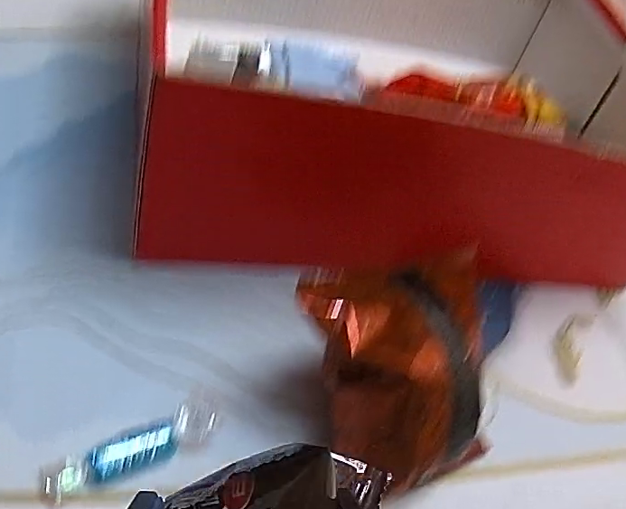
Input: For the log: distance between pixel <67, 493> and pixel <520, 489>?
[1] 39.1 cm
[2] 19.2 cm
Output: 2
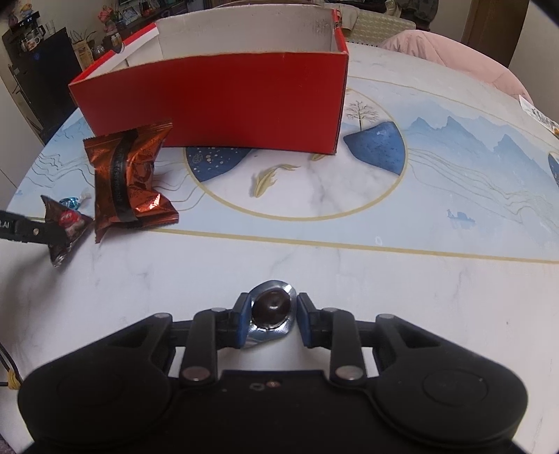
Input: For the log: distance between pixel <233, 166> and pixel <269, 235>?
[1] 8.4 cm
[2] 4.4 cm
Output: 1
